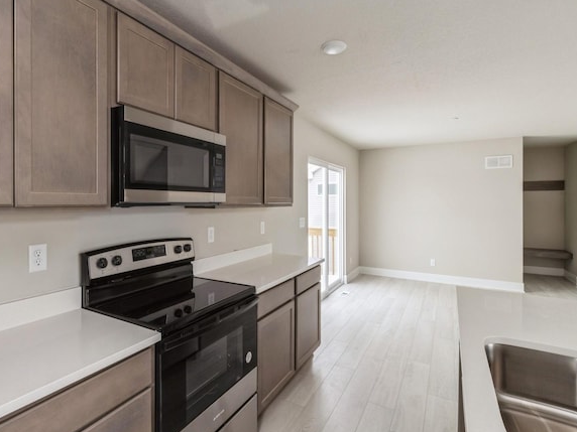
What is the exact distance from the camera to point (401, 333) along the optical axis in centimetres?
350

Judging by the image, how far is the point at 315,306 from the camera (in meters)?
2.82

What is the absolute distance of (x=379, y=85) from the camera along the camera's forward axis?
2878 millimetres

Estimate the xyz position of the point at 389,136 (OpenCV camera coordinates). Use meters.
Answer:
(1.58, -1.24, 5.02)

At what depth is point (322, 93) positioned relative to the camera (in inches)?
120

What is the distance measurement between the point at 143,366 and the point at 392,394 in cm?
196

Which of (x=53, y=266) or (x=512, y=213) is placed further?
(x=512, y=213)

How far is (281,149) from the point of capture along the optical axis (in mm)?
2811

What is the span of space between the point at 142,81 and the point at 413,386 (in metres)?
2.79

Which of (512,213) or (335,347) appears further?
(512,213)

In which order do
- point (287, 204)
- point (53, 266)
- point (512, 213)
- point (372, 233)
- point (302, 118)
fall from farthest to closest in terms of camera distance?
1. point (372, 233)
2. point (512, 213)
3. point (302, 118)
4. point (287, 204)
5. point (53, 266)

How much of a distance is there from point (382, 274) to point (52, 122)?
5.78m

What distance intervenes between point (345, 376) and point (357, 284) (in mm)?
2926

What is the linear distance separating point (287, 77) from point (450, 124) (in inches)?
107

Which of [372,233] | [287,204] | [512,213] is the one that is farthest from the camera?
[372,233]

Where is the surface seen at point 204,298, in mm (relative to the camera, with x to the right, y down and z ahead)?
(-453, 444, 1687)

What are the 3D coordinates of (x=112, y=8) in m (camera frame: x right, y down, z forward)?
(-0.80, -0.94, 1.41)

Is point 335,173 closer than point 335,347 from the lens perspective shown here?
No

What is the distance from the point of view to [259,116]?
97.9 inches

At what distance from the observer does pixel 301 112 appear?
367cm

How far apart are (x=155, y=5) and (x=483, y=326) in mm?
2242

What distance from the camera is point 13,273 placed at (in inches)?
52.0

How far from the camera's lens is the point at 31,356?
3.47ft
